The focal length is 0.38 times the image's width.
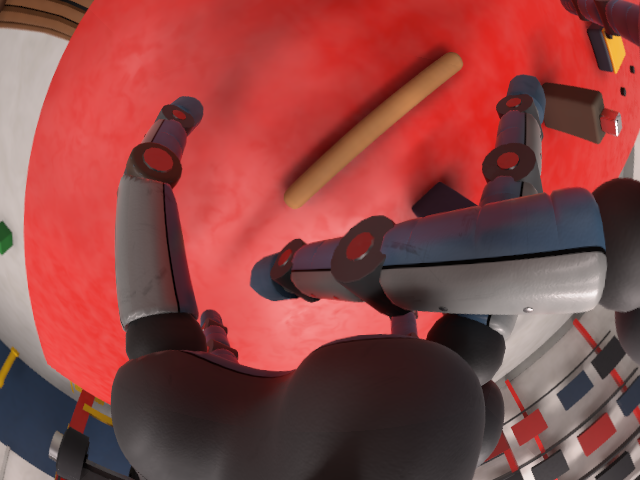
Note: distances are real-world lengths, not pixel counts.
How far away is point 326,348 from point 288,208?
0.737ft

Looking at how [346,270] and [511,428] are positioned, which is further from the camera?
[511,428]

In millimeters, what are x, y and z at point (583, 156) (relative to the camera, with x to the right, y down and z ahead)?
(503, -160, 250)

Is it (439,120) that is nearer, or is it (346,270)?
(346,270)

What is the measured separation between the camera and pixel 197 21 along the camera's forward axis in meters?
0.142

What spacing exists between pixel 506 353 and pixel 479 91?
408.2cm

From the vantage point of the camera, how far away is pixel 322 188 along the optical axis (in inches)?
9.71

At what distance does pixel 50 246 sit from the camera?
0.225 meters

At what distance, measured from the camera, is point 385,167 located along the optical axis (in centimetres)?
24.2

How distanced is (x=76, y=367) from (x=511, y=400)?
582.8 centimetres

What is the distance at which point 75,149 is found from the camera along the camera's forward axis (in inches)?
6.84

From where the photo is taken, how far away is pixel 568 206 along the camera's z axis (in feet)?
0.078

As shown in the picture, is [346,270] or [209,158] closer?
[346,270]

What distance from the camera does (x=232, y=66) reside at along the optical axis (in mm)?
174

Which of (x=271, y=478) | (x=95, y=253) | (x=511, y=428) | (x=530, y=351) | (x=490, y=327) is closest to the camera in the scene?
(x=271, y=478)

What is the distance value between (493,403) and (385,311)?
0.045 meters

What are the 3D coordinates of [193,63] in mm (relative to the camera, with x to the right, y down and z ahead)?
(-117, -164, 165)

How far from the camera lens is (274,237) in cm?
26.9

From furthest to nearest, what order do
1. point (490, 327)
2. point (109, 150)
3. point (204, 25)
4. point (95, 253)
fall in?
point (95, 253), point (109, 150), point (204, 25), point (490, 327)

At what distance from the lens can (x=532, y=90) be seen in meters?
0.067

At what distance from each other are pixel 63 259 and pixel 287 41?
0.448 m

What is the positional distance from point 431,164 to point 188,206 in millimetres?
270

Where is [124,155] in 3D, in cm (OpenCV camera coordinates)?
(-21.2, -9.2, 19.5)
